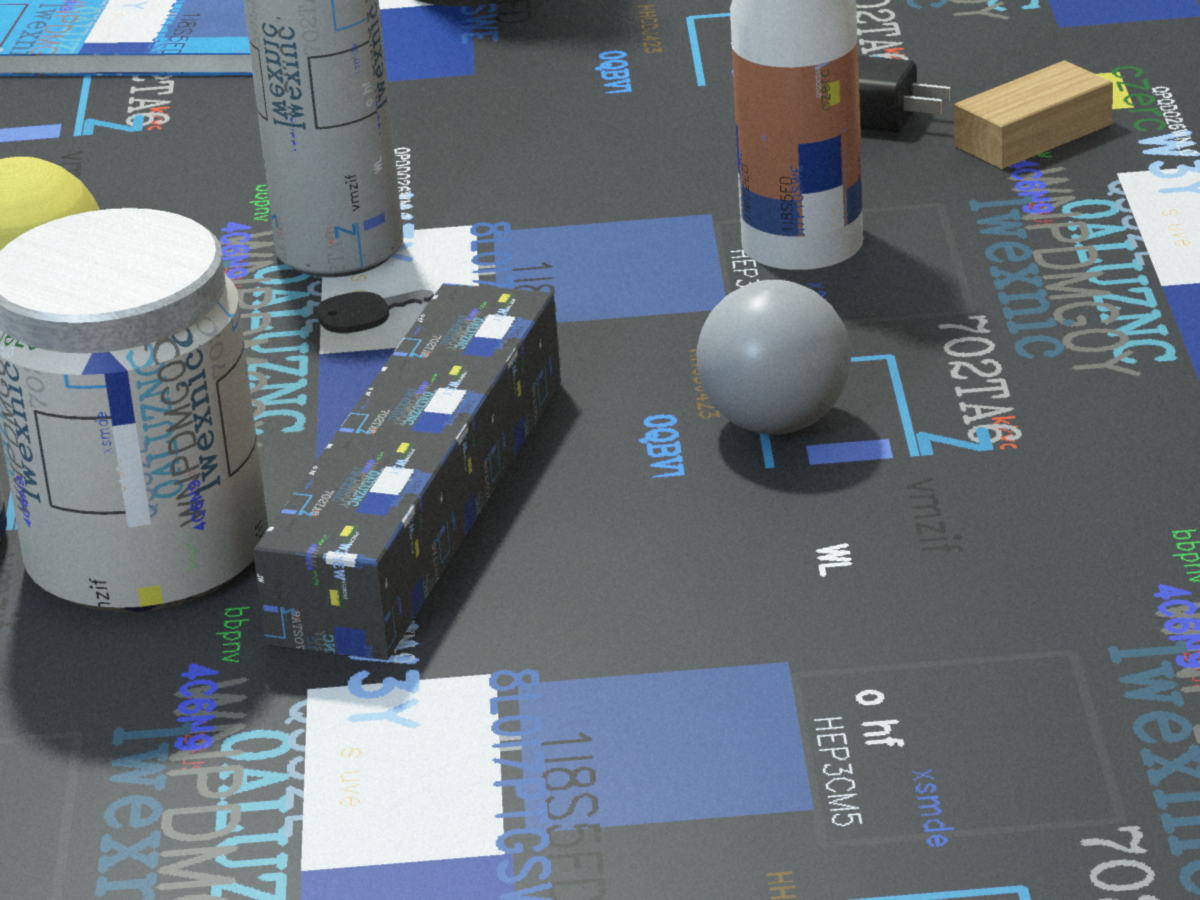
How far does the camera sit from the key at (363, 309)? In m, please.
1.41 m

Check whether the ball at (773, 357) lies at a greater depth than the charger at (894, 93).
no

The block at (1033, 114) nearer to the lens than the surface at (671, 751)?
no

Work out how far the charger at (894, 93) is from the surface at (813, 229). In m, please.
0.12 m

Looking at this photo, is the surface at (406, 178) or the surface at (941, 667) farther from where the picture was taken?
the surface at (406, 178)

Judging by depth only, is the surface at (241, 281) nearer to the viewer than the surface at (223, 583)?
no

